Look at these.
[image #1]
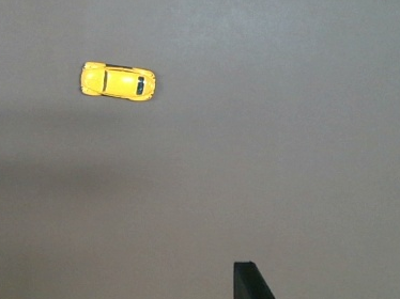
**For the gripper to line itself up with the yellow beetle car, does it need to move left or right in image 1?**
Left

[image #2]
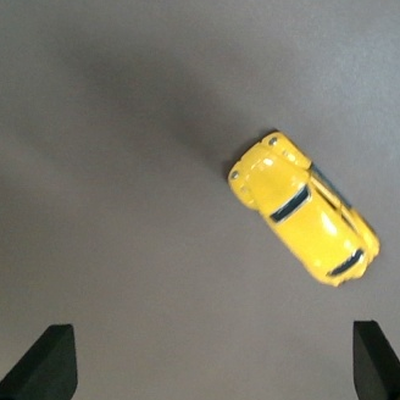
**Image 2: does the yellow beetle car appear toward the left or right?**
Right

